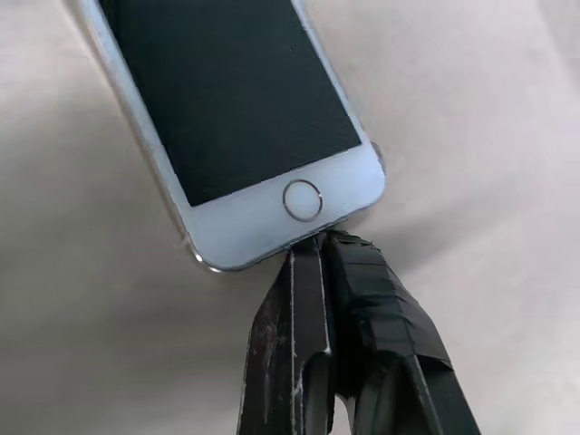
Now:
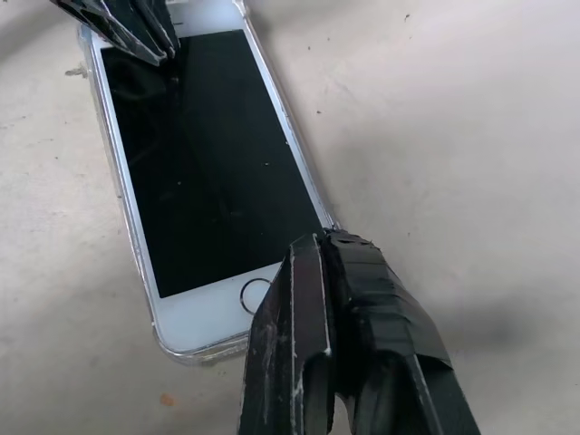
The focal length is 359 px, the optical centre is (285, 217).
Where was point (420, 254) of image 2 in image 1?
[407, 142]
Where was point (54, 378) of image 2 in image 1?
[50, 214]
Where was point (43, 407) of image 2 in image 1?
[38, 245]
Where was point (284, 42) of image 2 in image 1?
out of view
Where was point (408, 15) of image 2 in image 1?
out of view
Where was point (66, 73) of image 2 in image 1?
out of view
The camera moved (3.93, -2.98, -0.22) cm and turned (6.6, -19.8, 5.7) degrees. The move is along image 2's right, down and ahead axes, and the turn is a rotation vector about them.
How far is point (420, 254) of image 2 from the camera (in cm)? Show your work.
Same point in image 1: (407, 142)
Lens distortion: small
Corrected for the turn = (407, 142) rotated by (-6.6, 19.8, -5.7) degrees = (558, 153)
Parallax in x = 558 − 420 = 138 px
Pixels from centre = 558 − 285 = 273 px
Depth = (focal length × move right − pixels from centre × move ahead) ÷ parallax = (359 × 3.93 − 273 × (-0.22)) ÷ 138 = (1410.87 − (-60.06)) ÷ 138 = 1470.93 ÷ 138 = 10.7 cm
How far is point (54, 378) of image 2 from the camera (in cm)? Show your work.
Same point in image 1: (50, 214)
Lens distortion: small
Corrected for the turn = (50, 214) rotated by (-6.6, 19.8, -5.7) degrees = (201, 268)
Parallax in x = 201 − 54 = 147 px
Pixels from centre = 201 − 285 = -84 px
Depth = (focal length × move right − pixels from centre × move ahead) ÷ parallax = (359 × 3.93 − (-84) × (-0.22)) ÷ 147 = (1410.87 − 18.48) ÷ 147 = 1392.39 ÷ 147 = 9.5 cm
